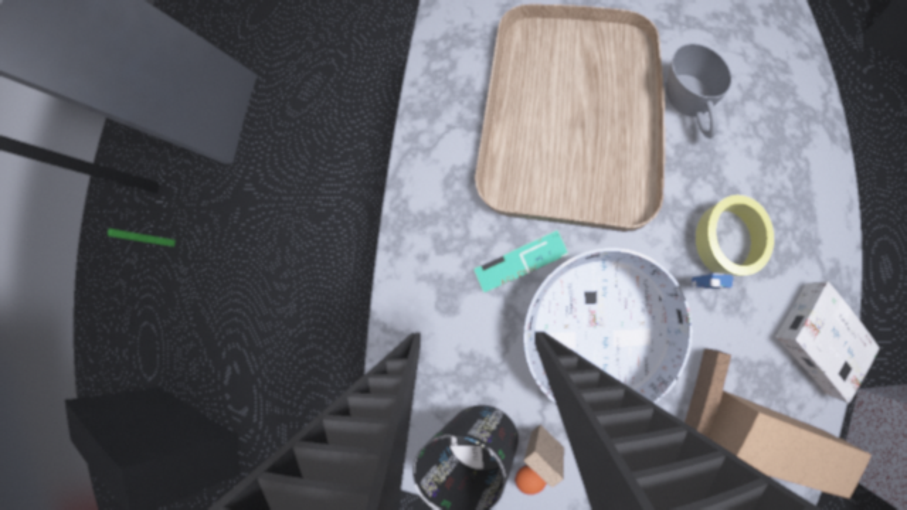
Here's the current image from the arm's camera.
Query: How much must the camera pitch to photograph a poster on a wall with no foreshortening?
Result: 72 degrees
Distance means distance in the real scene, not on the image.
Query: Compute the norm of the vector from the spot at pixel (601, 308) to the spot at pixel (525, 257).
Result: 115 millimetres
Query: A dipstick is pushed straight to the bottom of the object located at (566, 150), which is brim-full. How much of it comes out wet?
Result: 32 millimetres
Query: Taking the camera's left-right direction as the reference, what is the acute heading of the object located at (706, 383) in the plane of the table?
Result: 78 degrees
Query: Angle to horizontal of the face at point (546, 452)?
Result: 89 degrees
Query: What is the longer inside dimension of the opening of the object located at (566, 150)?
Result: 326 millimetres
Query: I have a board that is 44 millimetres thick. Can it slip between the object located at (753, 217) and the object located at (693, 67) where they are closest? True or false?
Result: True
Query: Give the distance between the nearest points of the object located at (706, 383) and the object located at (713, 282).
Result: 74 millimetres
